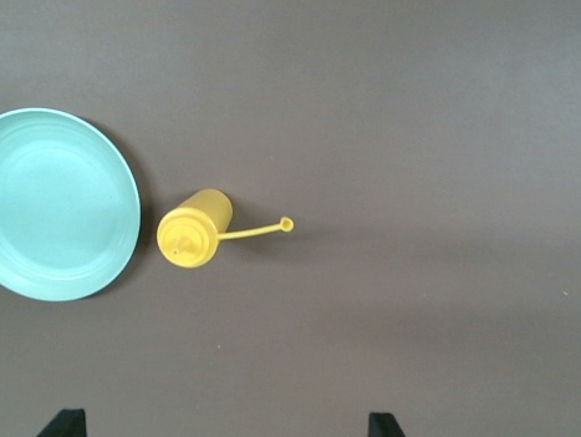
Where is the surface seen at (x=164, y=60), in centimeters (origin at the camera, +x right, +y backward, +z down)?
(-12.5, -48.0, -15.7)

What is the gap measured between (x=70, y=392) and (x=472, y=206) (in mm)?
499

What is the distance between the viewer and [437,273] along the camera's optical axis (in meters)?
0.519

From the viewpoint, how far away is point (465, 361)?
0.538m

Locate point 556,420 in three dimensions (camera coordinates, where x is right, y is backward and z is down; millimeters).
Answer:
(305, -553, 232)

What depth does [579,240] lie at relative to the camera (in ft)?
1.693

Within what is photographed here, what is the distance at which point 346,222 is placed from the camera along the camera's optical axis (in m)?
0.508

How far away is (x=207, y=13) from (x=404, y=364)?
42.3 cm

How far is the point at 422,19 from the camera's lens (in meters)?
0.477

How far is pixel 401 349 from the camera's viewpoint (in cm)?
53.5

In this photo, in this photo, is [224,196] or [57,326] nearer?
[224,196]

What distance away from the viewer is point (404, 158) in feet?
1.634

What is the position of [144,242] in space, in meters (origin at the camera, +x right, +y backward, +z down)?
(-0.157, -0.512, 0.026)

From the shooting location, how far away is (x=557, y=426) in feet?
1.819

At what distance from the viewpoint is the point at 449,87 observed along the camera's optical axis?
48.8cm

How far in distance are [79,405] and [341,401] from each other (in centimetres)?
31.1

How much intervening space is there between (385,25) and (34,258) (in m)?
0.435

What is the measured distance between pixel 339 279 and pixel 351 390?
0.440 feet

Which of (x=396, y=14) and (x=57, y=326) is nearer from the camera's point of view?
(x=396, y=14)

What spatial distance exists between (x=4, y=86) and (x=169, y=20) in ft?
0.605
